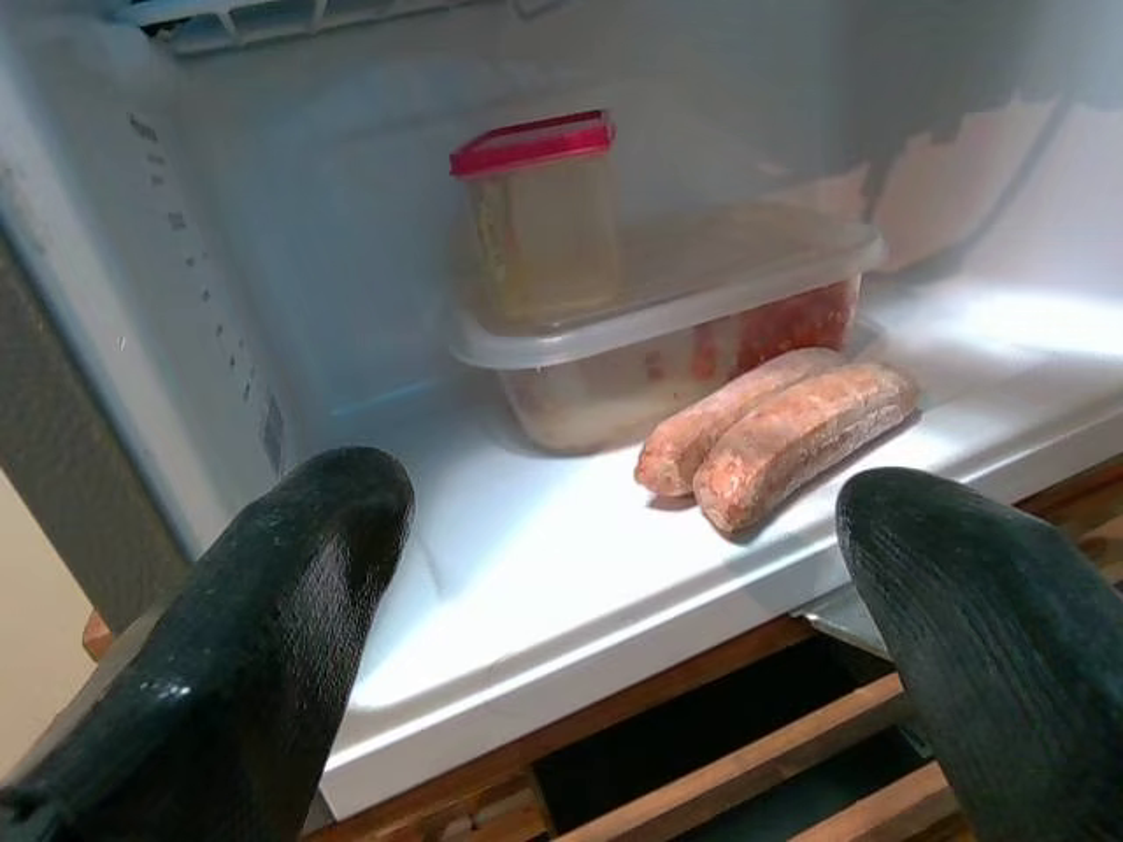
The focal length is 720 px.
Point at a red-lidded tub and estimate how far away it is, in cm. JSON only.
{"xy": [536, 209], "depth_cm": 27.0}
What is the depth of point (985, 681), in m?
0.069
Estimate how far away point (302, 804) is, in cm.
7.6
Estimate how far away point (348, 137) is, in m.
0.328
